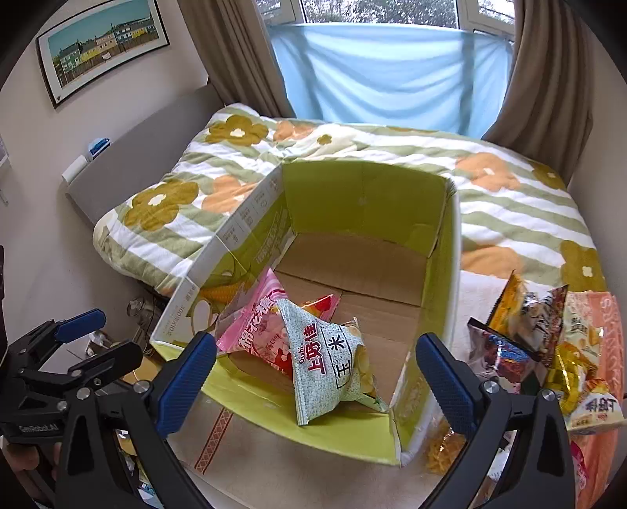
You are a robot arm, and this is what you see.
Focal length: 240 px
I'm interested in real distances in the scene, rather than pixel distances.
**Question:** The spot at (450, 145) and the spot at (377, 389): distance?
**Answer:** 0.997 m

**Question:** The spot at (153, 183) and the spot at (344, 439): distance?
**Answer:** 1.233 m

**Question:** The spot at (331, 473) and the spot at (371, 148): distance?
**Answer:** 1.032 m

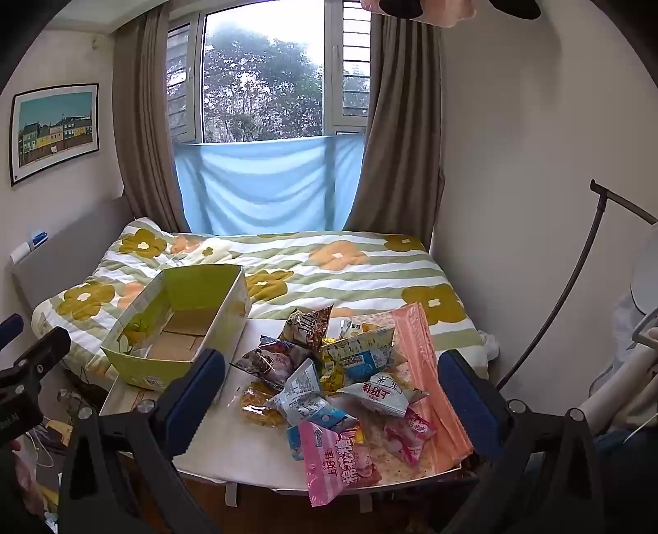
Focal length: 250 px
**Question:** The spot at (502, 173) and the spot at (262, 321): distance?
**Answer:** 1.013 m

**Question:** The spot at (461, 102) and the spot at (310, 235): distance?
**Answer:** 1.139 m

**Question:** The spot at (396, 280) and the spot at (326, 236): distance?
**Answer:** 0.514 m

